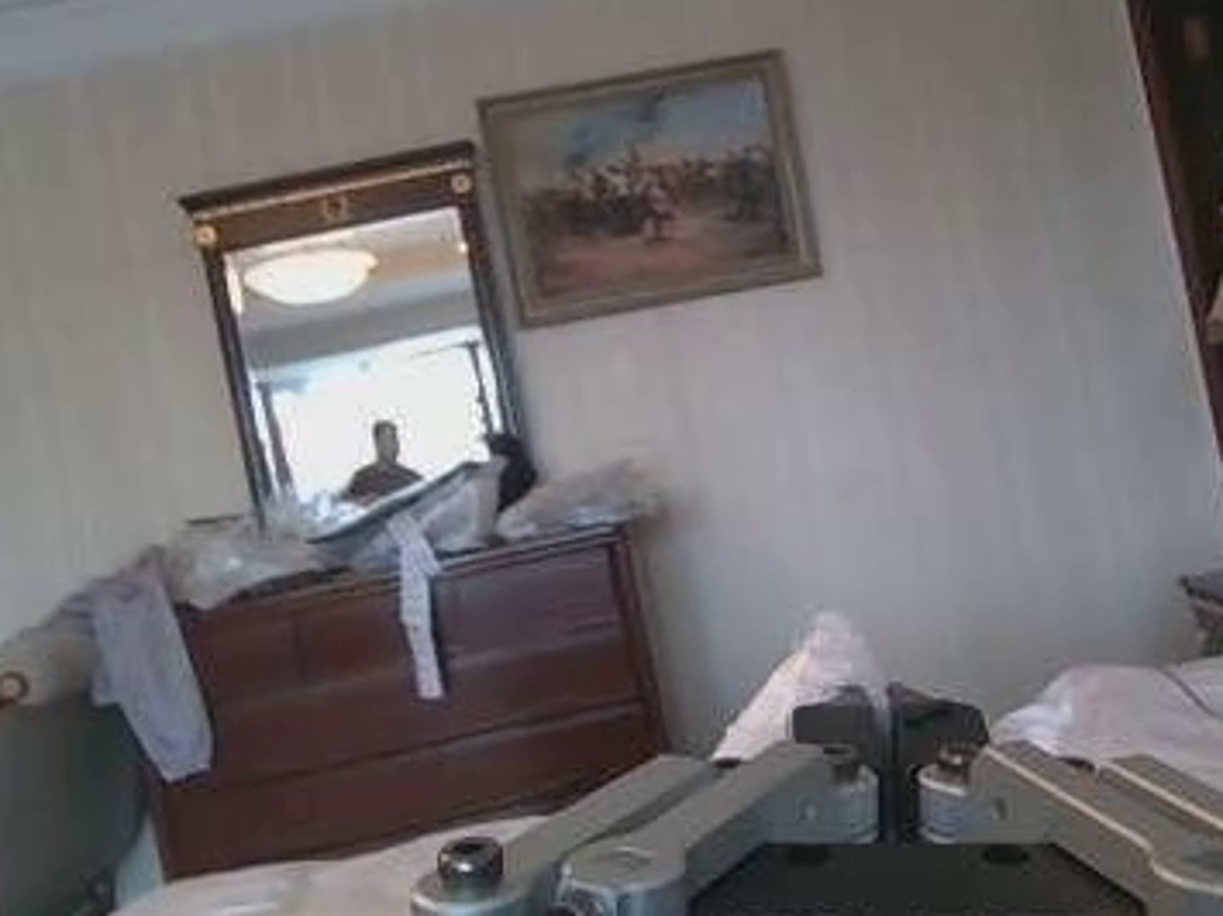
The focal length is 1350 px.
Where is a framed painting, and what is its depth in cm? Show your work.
Position in the image: (642, 191)
Endpoints: (500, 215), (798, 162)
Apparent size = √((798 − 500)² + (215 − 162)²) = 303 px
Real size ≈ 80.1 cm
Distance = focal length × real size / apparent size = 1350 × 80.1 / 303 = 356.9 cm
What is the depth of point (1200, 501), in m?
3.670
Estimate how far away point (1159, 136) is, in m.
3.641
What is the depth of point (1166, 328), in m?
3.677
